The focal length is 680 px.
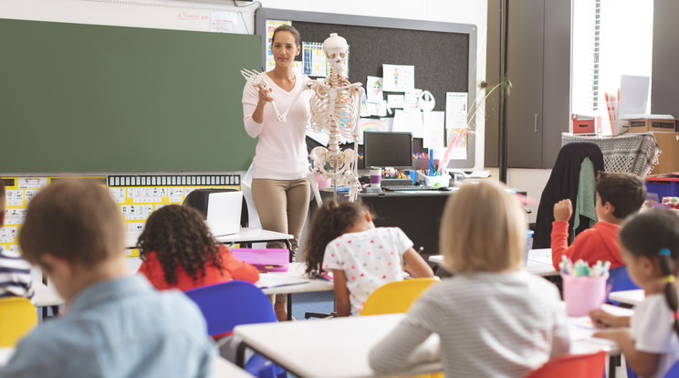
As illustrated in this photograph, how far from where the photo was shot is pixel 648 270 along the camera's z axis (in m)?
1.65

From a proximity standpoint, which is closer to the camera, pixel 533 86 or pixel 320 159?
pixel 320 159

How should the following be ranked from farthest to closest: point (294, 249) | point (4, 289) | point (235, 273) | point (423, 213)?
point (423, 213) → point (294, 249) → point (235, 273) → point (4, 289)

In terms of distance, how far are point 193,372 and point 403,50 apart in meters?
5.09

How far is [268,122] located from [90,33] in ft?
6.18

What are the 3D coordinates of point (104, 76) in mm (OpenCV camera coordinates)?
(-1676, -804, 4871)

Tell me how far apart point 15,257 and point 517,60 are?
18.1 feet

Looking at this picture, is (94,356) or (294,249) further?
(294,249)

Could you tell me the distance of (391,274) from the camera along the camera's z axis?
7.85ft

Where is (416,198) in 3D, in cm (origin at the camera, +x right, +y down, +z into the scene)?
(65, 8, 578)

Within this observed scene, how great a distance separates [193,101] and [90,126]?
745 mm

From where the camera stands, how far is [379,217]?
215 inches

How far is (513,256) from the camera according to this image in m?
1.38

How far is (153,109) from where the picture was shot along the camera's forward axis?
5.01 metres

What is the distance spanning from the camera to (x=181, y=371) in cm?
101

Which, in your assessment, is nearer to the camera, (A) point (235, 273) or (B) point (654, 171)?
(A) point (235, 273)

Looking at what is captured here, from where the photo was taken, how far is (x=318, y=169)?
159 inches

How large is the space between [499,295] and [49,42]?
427 cm

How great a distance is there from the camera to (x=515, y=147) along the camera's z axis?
6656 millimetres

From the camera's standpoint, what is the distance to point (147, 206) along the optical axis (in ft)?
16.7

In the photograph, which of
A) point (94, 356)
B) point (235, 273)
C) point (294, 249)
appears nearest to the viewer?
point (94, 356)

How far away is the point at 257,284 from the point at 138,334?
5.06 ft

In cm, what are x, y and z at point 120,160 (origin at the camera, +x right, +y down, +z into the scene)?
(-159, -21, 495)
